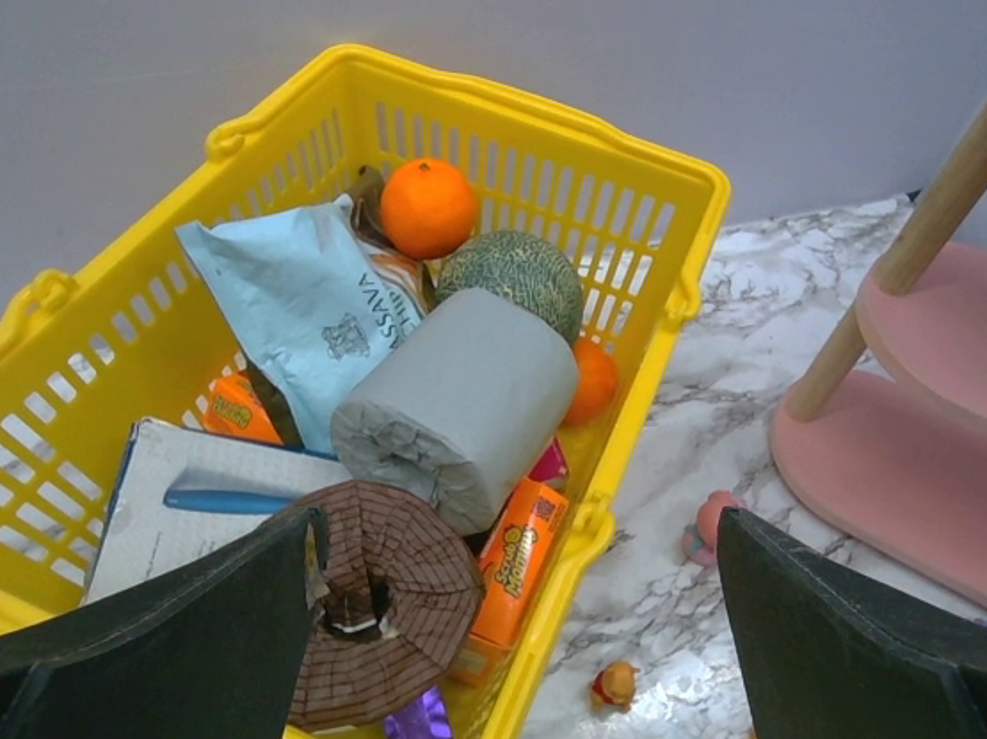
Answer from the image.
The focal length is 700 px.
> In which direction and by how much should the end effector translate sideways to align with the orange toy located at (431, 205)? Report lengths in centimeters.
8.2 centimeters to the left, more or less.
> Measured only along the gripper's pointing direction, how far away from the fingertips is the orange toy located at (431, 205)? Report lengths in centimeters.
38.5 centimeters along the approach axis.
